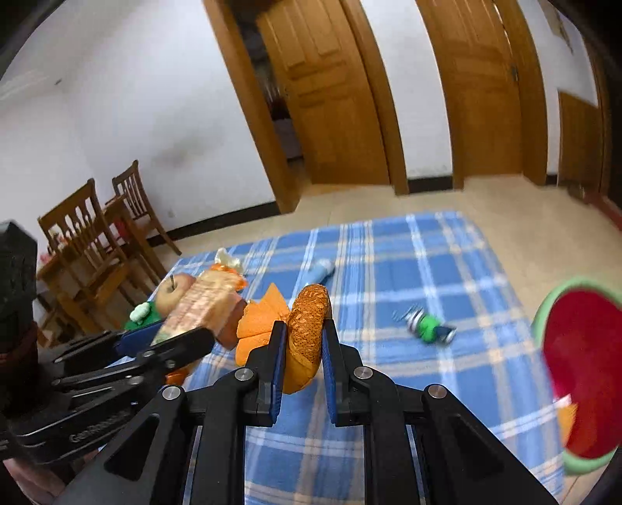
Prompt: How far away from the viewer does the surface at (411, 401) sit (mm)?
Response: About 67 mm.

Prompt: Need the farther of the surface at (162, 298) and the surface at (189, 135) from the camera.
Response: The surface at (189, 135).

Prompt: From this vantage point, how far off is the surface at (123, 231) (mm)?
Response: About 1309 mm.

Prompt: Which is closer: the surface at (322, 392), the surface at (182, 267)?
Response: The surface at (322, 392).

Prompt: Find the depth of the surface at (366, 115). [mm]
Response: About 1463 mm.

Prompt: Distance of the surface at (182, 267) relative to the surface at (411, 401) (mm)?
Response: About 467 mm.

